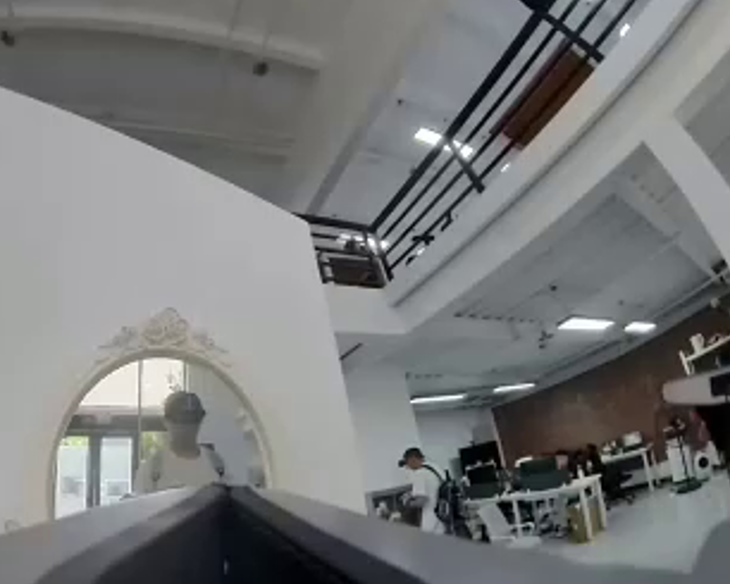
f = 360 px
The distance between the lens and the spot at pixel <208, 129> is 445.3 cm.
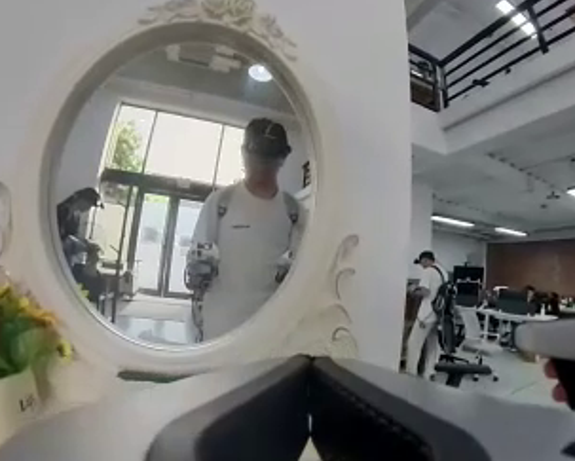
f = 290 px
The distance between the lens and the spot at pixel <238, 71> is 51.5 cm.
